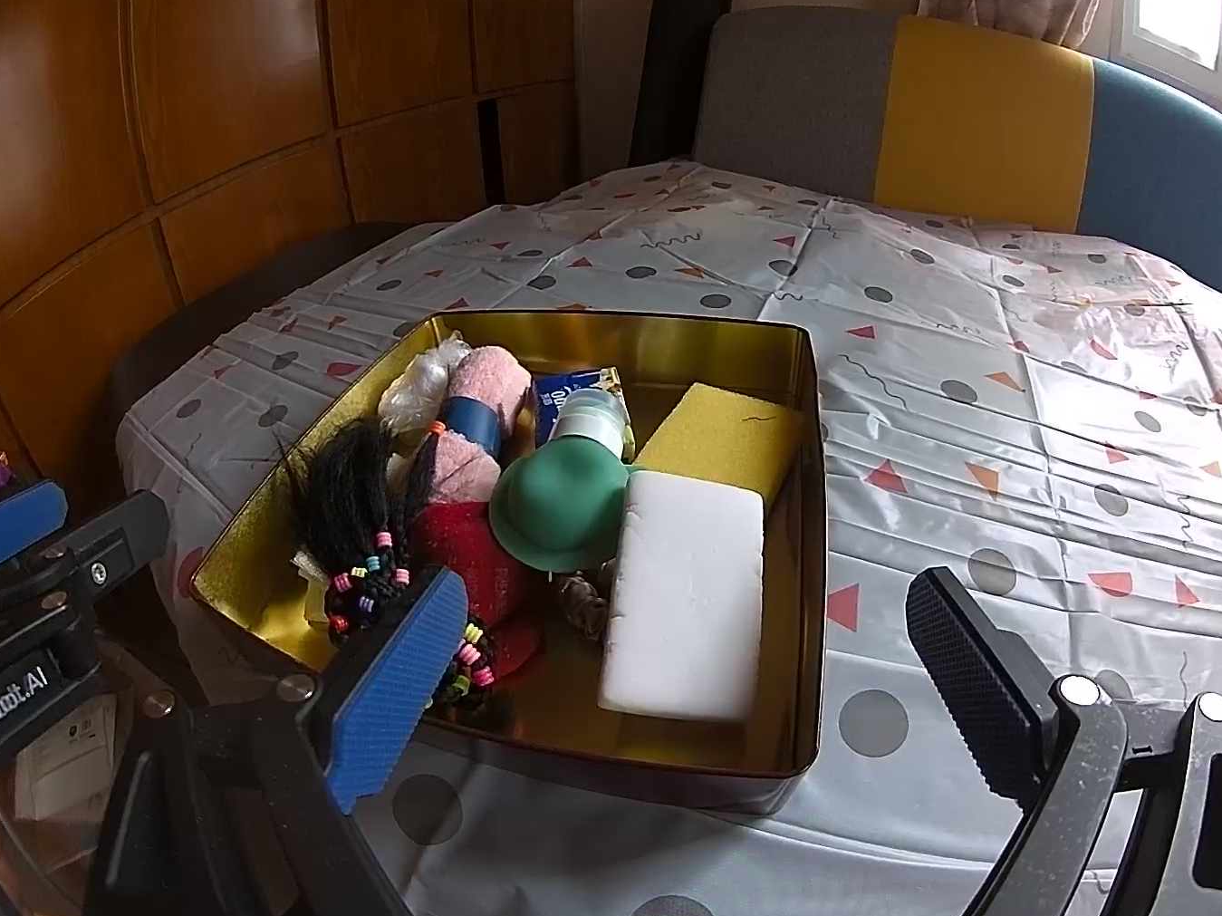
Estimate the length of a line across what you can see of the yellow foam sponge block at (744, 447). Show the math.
Physical span ≈ 6.9 cm
Edge pixels: (665, 420), (789, 463)
Span in pixels = √((789 - 665)² + (463 - 420)²) = 131 px
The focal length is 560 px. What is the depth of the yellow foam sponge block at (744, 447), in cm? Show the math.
Distance = focal length × physical span / span in pixels = 560 × 6.9 / 131 = 29.5 cm
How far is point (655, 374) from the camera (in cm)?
38.5
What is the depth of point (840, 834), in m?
0.155
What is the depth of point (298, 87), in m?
0.677
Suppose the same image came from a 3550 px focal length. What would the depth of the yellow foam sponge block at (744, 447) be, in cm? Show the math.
Distance = focal length × physical span / span in pixels = 3550 × 6.9 / 131 = 187.0 cm
